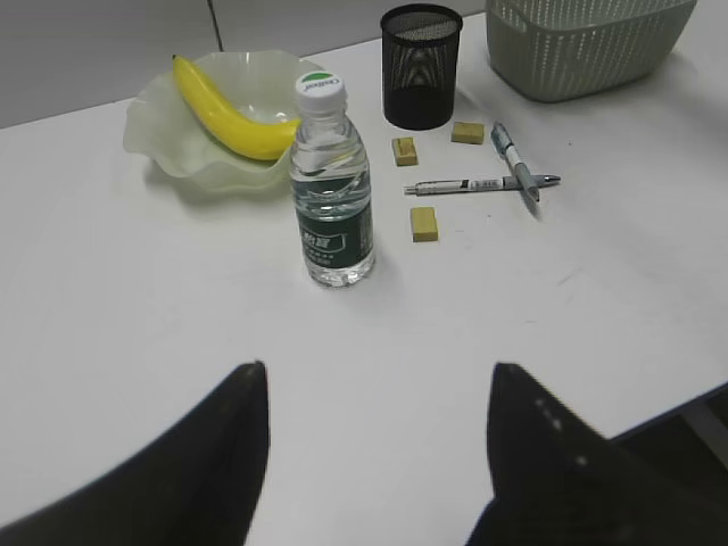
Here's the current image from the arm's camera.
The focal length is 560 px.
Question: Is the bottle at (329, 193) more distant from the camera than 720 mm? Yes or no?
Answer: no

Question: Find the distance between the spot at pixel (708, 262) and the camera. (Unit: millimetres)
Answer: 456 mm

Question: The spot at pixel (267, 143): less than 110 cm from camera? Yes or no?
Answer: yes

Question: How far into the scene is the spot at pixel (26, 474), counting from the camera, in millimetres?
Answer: 360 mm

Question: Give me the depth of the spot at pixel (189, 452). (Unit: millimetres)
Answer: 82 mm

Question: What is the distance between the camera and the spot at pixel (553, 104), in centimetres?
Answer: 62.1 cm

